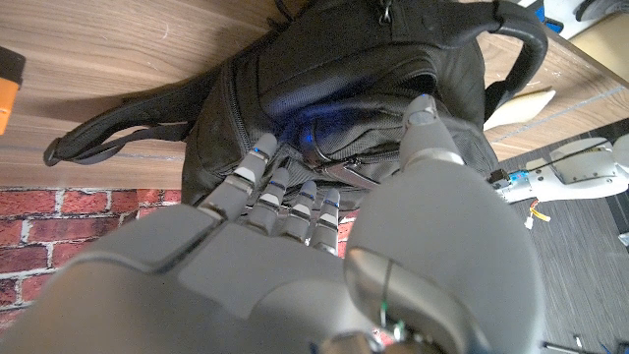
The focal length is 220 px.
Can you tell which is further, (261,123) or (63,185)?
(63,185)

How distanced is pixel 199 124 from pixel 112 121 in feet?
0.470

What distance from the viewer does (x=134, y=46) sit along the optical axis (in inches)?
9.29

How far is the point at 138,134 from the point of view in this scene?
1.058 feet

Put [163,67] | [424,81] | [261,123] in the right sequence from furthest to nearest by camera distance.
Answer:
[163,67], [261,123], [424,81]

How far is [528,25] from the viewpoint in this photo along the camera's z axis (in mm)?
182

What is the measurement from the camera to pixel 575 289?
1.421 meters

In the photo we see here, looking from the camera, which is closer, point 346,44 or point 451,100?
point 346,44

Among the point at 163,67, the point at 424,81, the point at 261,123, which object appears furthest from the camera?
the point at 163,67

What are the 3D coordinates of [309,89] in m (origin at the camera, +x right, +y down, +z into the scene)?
(-0.008, -0.074, 0.186)

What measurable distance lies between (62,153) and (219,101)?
253 mm

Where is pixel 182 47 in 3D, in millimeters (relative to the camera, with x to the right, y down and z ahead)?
(-151, -140, 242)

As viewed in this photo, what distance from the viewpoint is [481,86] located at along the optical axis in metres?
0.251

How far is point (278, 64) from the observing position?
194 mm

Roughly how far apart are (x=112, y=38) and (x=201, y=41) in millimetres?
87

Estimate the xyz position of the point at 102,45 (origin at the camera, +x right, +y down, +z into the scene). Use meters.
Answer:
(-0.229, -0.136, 0.232)

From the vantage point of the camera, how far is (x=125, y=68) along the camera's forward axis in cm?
26.1

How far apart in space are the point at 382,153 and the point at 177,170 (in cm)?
56.1

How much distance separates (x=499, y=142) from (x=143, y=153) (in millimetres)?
877

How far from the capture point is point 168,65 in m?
0.263

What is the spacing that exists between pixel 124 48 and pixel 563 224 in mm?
2336

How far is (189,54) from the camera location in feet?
0.825

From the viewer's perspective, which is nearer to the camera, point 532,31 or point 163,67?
point 532,31
